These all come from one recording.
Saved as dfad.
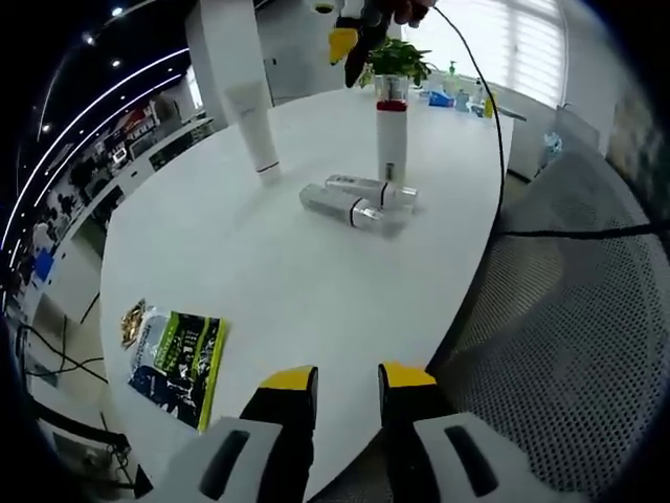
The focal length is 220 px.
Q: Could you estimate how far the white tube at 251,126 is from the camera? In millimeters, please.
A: 261 mm
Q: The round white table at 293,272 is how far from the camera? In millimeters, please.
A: 225 mm
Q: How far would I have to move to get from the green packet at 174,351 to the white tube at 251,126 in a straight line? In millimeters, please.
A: 316 mm
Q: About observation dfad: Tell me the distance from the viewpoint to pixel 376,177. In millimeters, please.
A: 325 mm
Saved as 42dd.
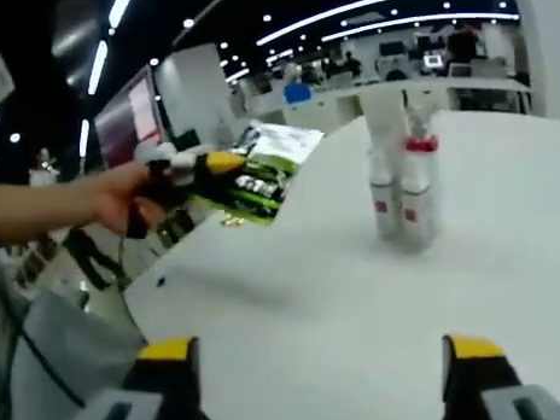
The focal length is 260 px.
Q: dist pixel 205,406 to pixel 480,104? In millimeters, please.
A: 3349 mm
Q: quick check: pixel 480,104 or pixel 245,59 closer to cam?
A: Pixel 480,104
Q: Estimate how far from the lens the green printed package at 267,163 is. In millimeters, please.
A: 308 mm
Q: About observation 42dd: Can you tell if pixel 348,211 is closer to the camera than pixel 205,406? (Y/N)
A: N
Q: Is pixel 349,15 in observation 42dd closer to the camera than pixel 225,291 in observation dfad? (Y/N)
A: N
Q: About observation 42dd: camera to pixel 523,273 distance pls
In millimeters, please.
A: 170 mm
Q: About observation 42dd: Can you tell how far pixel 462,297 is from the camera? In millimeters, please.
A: 191 mm
